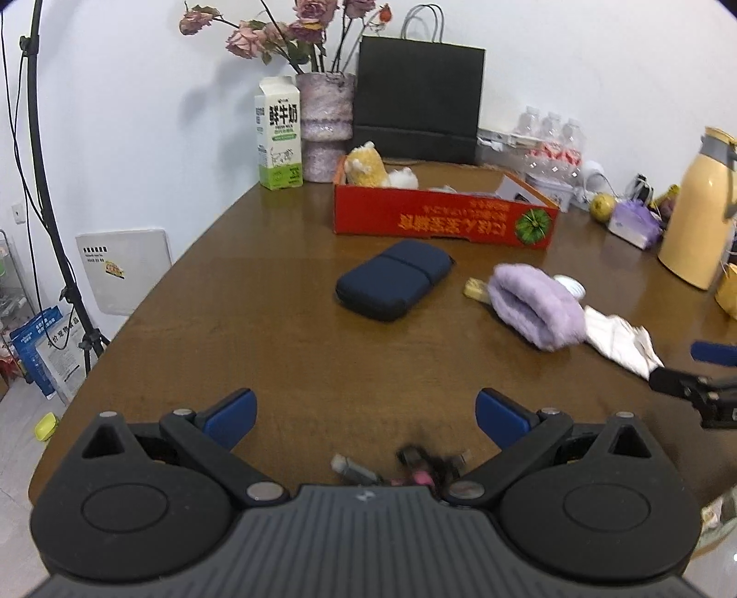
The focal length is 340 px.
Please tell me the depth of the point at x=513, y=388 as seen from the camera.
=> 24.6 centimeters
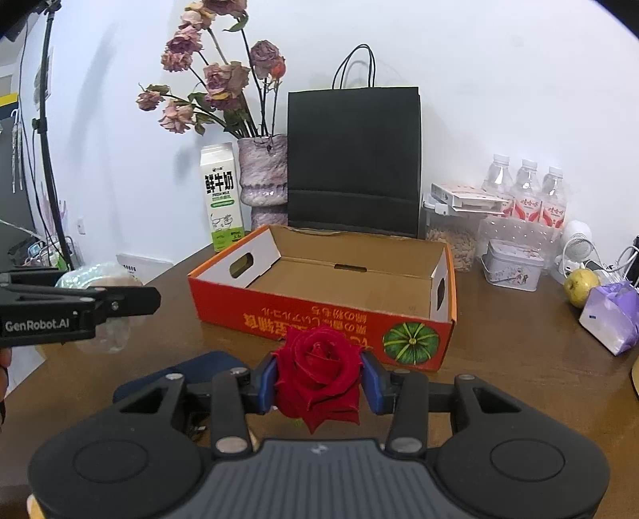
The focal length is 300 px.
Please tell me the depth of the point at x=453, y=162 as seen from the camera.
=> 51.6 centimeters
